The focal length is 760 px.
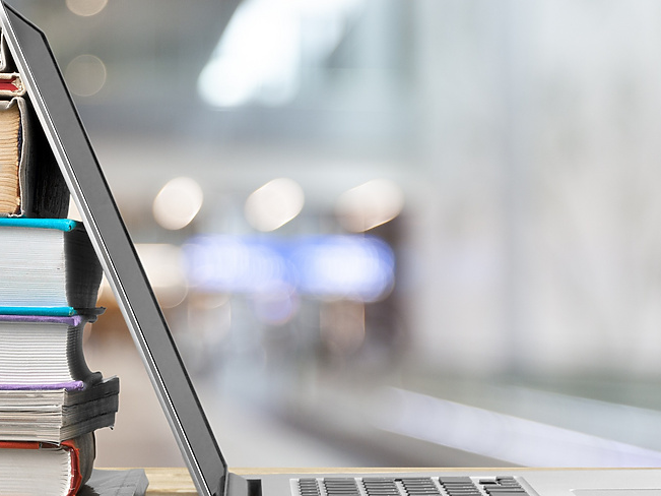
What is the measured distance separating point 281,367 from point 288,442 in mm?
289

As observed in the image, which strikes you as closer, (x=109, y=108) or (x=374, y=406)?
(x=109, y=108)

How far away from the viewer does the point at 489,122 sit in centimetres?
252

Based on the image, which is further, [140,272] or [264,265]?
[264,265]

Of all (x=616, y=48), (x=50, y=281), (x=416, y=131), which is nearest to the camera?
(x=50, y=281)

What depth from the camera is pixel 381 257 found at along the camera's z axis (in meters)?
2.87

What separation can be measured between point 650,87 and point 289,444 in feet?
5.75

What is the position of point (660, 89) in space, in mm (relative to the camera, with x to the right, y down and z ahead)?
(950, -461, 2382)

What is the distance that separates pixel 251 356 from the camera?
293cm

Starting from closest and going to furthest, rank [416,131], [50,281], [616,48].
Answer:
[50,281], [616,48], [416,131]

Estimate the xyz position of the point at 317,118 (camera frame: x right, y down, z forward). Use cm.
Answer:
(-5, -45, 264)

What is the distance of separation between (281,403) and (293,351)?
20cm

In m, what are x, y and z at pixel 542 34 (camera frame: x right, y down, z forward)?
(0.59, -0.60, 2.25)

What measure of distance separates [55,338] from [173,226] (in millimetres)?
2106

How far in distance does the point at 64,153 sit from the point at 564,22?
1.94 metres

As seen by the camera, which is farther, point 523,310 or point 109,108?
point 523,310

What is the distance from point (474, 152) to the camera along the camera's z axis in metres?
2.58

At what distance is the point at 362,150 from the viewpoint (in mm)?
2682

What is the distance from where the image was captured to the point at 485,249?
280 centimetres

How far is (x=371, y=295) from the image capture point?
299 centimetres

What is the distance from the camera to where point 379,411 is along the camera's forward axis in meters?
3.06

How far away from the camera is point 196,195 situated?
2.46m

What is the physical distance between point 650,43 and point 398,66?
2.91 feet
